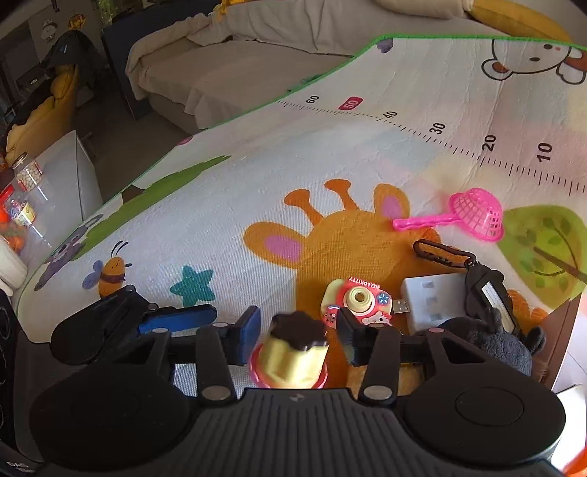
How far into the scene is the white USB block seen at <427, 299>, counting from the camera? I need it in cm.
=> Close to 20.5 centimetres.
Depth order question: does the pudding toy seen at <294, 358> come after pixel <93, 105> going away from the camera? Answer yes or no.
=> No.
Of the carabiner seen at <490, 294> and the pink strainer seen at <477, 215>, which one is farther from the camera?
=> The farther one is the pink strainer.
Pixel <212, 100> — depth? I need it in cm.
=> Looks like 81.5 centimetres.
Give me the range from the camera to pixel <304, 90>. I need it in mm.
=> It's roughly 598 millimetres from the lens.
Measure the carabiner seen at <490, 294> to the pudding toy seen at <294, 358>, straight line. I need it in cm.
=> roughly 18.2 centimetres
